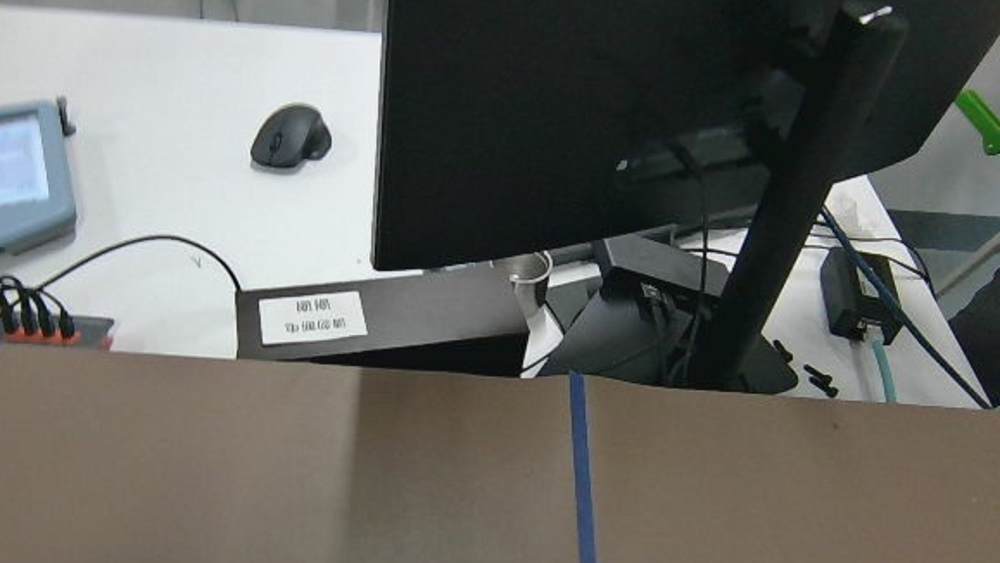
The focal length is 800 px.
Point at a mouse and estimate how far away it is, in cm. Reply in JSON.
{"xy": [296, 135], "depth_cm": 86.1}
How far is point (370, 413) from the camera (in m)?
0.52
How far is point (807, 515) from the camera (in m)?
0.49
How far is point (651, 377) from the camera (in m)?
0.66
